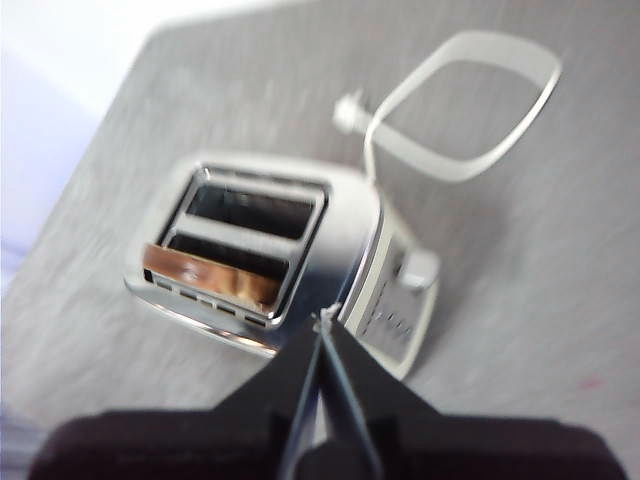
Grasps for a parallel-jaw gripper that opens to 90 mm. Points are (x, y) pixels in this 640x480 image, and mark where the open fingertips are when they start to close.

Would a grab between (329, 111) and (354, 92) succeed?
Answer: No

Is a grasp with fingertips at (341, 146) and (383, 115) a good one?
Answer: No

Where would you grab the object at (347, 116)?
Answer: [[337, 128], [368, 105]]

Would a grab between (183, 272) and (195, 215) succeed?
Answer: No

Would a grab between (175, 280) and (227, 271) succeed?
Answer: No

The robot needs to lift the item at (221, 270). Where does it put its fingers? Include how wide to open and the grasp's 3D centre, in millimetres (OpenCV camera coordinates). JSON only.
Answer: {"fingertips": [[193, 302], [214, 253]], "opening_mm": 42, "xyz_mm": [-99, 32, 360]}

